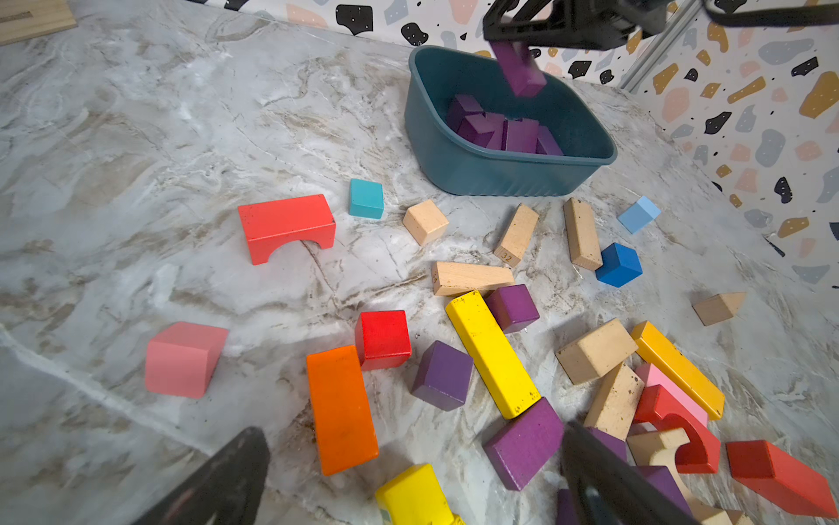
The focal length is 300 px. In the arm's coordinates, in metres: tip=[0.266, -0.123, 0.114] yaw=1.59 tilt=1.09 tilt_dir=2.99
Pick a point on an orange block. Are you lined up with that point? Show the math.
Orange block: at (348, 445)
Going straight down, the gripper lands at: (373, 455)
Error right in the image ≈ -0.013 m
Error up in the image ≈ 0.003 m
Image right, in the arm's axes = (cos(yaw), sin(yaw)) = (cos(1.59), sin(1.59)) = (-0.019, 1.000)
Image up, in the arm's axes = (-sin(yaw), cos(yaw)) = (-1.000, -0.019)
Move = error right · image right + error up · image up = -0.013 · (-0.019, 1.000) + 0.003 · (-1.000, -0.019) = (-0.003, -0.013) m
New position = tip + move = (0.266, -0.123) + (-0.003, -0.013) = (0.263, -0.136) m
Distance to move = √((-0.003)² + (-0.013)²) = 0.013 m
Lined up (within 0.02 m)? 0.013 < 0.02, so yes
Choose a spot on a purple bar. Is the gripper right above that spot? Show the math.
Purple bar: at (520, 449)
Going straight down, the gripper lands at: (373, 455)
Error right in the image ≈ 0.099 m
Error up in the image ≈ 0.006 m
Image right, in the arm's axes = (cos(yaw), sin(yaw)) = (cos(1.59), sin(1.59)) = (-0.019, 1.000)
Image up, in the arm's axes = (-sin(yaw), cos(yaw)) = (-1.000, -0.019)
Move = error right · image right + error up · image up = 0.099 · (-0.019, 1.000) + 0.006 · (-1.000, -0.019) = (-0.008, 0.099) m
New position = tip + move = (0.266, -0.123) + (-0.008, 0.099) = (0.258, -0.024) m
Distance to move = √((-0.008)² + 0.099²) = 0.099 m
Lined up (within 0.02 m)? 0.099 ≥ 0.02, so no
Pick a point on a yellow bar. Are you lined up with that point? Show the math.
Yellow bar: at (514, 392)
Going straight down, the gripper lands at: (373, 455)
Error right in the image ≈ 0.102 m
Error up in the image ≈ 0.039 m
Image right, in the arm's axes = (cos(yaw), sin(yaw)) = (cos(1.59), sin(1.59)) = (-0.019, 1.000)
Image up, in the arm's axes = (-sin(yaw), cos(yaw)) = (-1.000, -0.019)
Move = error right · image right + error up · image up = 0.102 · (-0.019, 1.000) + 0.039 · (-1.000, -0.019) = (-0.041, 0.101) m
New position = tip + move = (0.266, -0.123) + (-0.041, 0.101) = (0.225, -0.022) m
Distance to move = √((-0.041)² + 0.101²) = 0.109 m
Lined up (within 0.02 m)? 0.109 ≥ 0.02, so no
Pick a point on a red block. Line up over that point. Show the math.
Red block: at (278, 223)
Going straight down, the gripper lands at: (373, 455)
Error right in the image ≈ -0.075 m
Error up in the image ≈ 0.121 m
Image right, in the arm's axes = (cos(yaw), sin(yaw)) = (cos(1.59), sin(1.59)) = (-0.019, 1.000)
Image up, in the arm's axes = (-sin(yaw), cos(yaw)) = (-1.000, -0.019)
Move = error right · image right + error up · image up = -0.075 · (-0.019, 1.000) + 0.121 · (-1.000, -0.019) = (-0.120, -0.077) m
New position = tip + move = (0.266, -0.123) + (-0.120, -0.077) = (0.146, -0.200) m
Distance to move = √((-0.120)² + (-0.077)²) = 0.143 m
Lined up before moving (within 0.02 m)? 0.143 ≥ 0.02, so no
